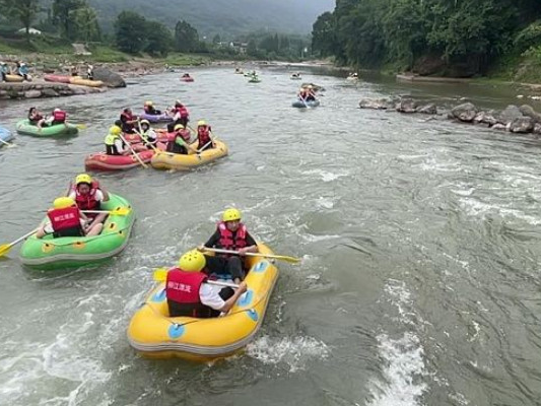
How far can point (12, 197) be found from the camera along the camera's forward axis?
12.3m

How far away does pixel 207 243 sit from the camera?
7.59 meters

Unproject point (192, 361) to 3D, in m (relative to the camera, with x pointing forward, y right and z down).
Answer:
(5.98, -0.91, 1.86)

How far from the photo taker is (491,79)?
141 feet

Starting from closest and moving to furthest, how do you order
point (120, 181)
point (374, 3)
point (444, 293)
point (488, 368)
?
1. point (488, 368)
2. point (444, 293)
3. point (120, 181)
4. point (374, 3)

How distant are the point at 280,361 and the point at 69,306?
3300 mm

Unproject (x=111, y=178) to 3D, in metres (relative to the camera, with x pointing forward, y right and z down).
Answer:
(13.81, -4.28, -0.67)

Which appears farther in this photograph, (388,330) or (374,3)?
(374,3)

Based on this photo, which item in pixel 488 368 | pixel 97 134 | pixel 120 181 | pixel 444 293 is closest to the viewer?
pixel 488 368

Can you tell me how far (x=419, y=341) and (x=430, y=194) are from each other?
245 inches

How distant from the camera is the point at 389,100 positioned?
1140 inches

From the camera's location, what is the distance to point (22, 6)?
61.6 metres

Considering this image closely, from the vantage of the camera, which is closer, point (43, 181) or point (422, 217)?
point (422, 217)

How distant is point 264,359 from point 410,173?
359 inches

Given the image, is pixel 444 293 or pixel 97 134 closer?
pixel 444 293

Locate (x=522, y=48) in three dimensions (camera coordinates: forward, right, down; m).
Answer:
(42.83, 21.40, -13.16)

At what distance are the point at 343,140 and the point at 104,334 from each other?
13.4 metres

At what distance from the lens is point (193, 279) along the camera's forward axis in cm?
603

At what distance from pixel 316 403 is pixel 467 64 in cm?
4807

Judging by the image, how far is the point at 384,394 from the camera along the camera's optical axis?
553cm

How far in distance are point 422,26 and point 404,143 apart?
3609 centimetres

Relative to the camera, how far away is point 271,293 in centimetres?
753

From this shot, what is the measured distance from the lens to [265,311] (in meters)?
6.96
